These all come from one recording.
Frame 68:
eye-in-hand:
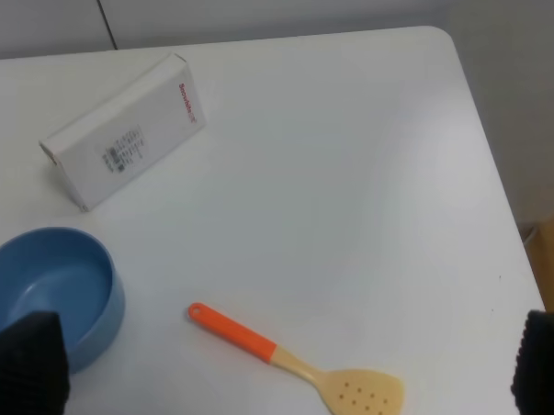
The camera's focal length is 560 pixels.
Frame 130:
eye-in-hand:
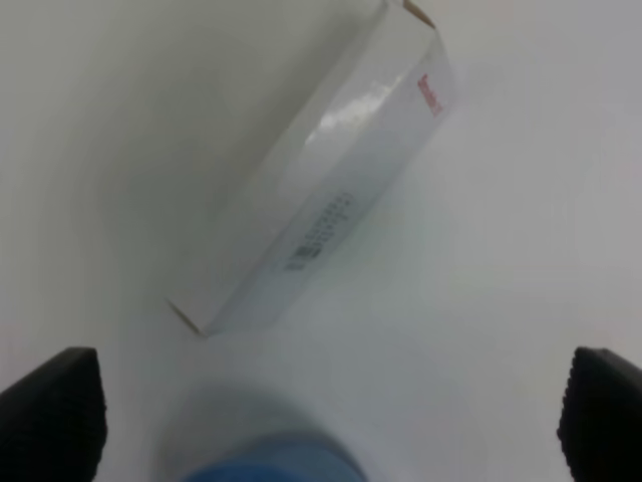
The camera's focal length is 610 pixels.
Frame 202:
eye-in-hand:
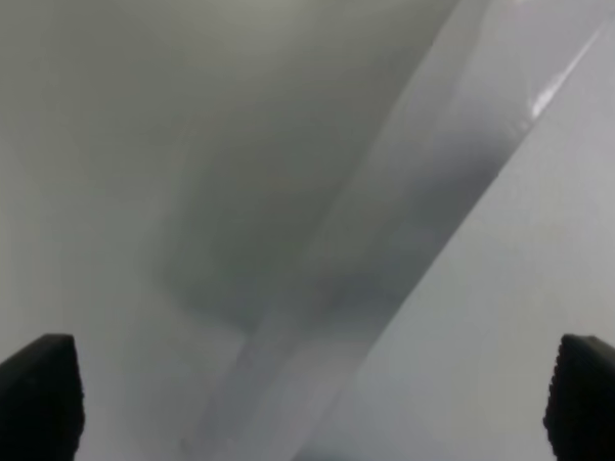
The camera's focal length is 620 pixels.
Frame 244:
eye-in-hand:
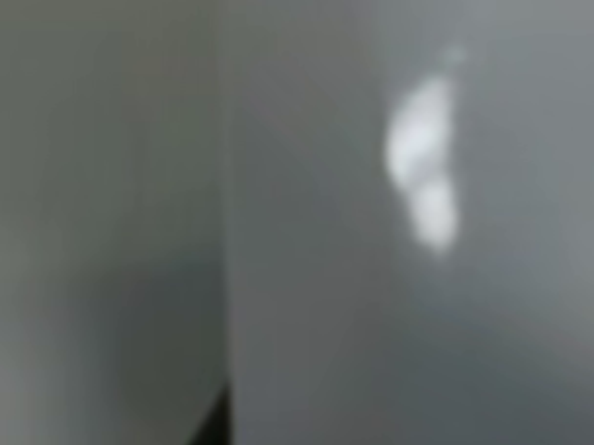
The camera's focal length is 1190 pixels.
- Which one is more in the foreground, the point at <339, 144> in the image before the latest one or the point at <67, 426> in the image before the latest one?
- The point at <67, 426> in the image before the latest one
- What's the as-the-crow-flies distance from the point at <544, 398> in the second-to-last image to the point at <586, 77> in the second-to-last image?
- 4.3 inches
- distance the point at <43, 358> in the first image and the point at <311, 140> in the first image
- 19.0 inches
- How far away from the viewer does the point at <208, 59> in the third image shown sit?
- 8.4 inches
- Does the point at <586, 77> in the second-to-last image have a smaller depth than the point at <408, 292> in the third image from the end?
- Yes
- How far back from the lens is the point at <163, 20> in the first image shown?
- 27.1 inches
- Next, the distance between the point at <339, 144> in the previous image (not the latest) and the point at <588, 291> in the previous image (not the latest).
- 3.8 inches
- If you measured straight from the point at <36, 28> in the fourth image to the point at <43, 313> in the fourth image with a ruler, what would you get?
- 1.5 inches
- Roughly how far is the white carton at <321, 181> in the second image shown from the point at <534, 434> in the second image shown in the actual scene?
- 6.2 inches
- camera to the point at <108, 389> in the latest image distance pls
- 6.4 inches
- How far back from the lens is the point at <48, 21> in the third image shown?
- 8.7 inches
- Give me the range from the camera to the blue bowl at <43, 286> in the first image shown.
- 18.9 inches
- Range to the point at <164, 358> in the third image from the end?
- 12.9 inches
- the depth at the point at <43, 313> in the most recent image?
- 6.3 inches
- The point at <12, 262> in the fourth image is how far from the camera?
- 6.2 inches
